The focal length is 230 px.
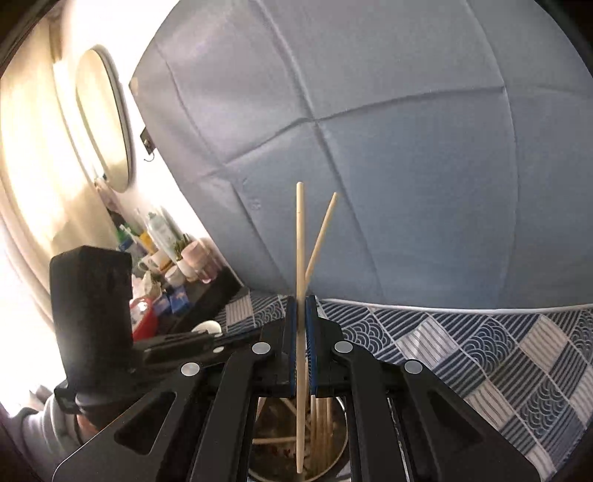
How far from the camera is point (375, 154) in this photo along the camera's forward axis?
211 millimetres

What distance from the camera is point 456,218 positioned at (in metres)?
0.203

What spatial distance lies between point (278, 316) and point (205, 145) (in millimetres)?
357

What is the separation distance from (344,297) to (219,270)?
1.089 ft

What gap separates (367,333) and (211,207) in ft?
1.240

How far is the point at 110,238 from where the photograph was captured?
0.808 m

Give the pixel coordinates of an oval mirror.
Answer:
[106,119]

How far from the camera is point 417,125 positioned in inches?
6.62

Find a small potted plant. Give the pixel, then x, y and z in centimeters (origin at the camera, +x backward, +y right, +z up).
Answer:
(182, 247), at (-58.2, -31.4, -0.2)

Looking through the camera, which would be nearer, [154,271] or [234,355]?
[234,355]

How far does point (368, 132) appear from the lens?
19.9 cm

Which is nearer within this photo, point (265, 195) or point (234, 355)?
point (234, 355)

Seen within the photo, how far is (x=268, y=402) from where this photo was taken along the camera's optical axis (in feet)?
0.561

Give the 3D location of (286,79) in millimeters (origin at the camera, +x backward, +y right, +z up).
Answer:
(-200, -10, 183)

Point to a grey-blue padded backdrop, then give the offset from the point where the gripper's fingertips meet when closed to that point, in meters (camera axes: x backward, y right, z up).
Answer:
(371, 148), offset (-0.081, 0.077, 0.137)

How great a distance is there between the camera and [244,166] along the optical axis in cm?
31.9

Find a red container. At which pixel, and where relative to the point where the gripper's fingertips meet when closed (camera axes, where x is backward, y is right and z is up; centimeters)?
(143,319), offset (-29.1, -35.2, -13.0)

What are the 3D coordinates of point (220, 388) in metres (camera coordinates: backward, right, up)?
(-0.058, -0.023, -0.044)

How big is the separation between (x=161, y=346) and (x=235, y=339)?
0.061m

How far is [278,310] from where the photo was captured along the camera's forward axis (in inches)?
18.55

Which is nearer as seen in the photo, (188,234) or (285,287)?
(285,287)
